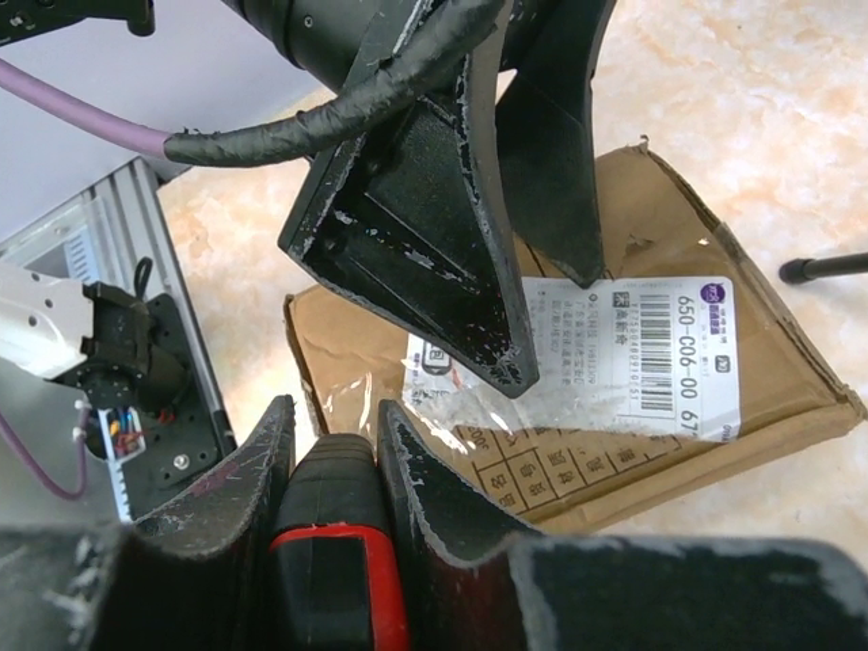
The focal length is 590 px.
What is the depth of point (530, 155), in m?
0.232
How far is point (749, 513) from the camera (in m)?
0.394
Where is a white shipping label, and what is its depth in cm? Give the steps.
Location: (636, 351)
Edge pixels: (571, 282), (571, 427)
Size in pixels = 427 − 282 = 145 px
Physical size ≈ 6.1 cm
Distance from the camera = focal length × physical size / size in pixels = 590 × 6.1 / 145 = 24.8 cm
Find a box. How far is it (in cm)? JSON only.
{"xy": [573, 478], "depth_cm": 22.3}
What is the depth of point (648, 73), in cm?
53.7
